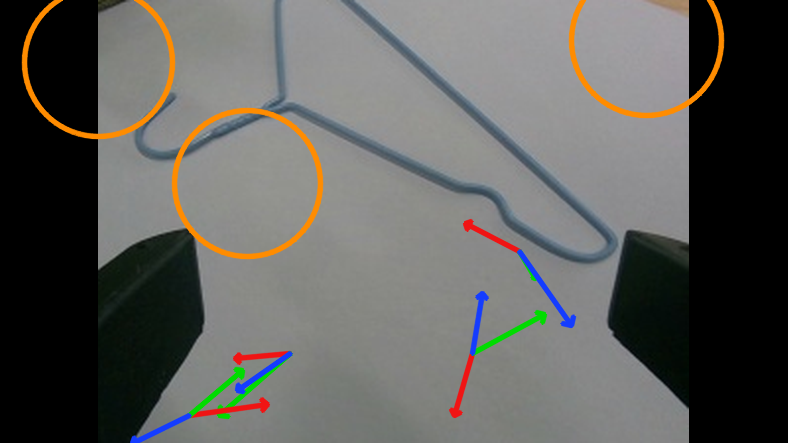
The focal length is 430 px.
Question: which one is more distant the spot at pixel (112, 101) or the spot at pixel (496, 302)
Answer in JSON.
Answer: {"estimate": "spot at pixel (112, 101)"}

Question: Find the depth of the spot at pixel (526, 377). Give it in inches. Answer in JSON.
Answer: {"estimate_in": 7.8}

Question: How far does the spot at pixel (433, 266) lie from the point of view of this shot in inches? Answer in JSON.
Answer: {"estimate_in": 9.0}

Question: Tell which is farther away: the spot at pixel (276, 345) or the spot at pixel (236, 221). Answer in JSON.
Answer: {"estimate": "spot at pixel (236, 221)"}

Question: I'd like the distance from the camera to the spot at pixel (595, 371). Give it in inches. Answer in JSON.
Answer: {"estimate_in": 8.0}

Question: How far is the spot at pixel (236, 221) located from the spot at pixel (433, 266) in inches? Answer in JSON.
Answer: {"estimate_in": 4.5}

